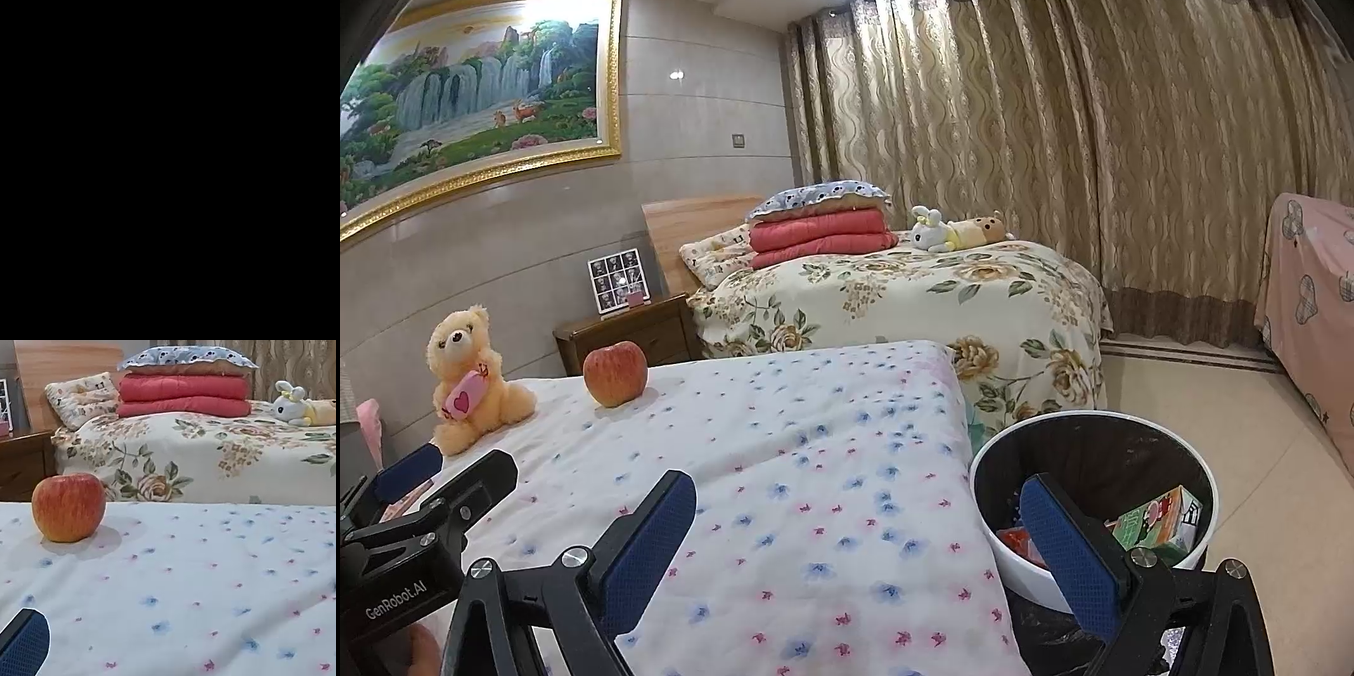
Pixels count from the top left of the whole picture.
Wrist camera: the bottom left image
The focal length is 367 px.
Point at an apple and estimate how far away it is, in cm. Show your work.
Location: (67, 507)
Opposite edges: (65, 475), (73, 542)
Size in the image = sqrt((73 - 65)^2 + (542 - 475)^2) = 67 px
True size: about 7.8 cm
Distance from the camera = focal length * true size / size in the image = 367 * 7.8 / 67 = 42.7 cm
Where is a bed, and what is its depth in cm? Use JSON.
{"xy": [188, 650], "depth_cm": 24.5}
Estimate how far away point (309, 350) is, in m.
1.976
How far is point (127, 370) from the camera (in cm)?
151.0
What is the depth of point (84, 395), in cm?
168.5
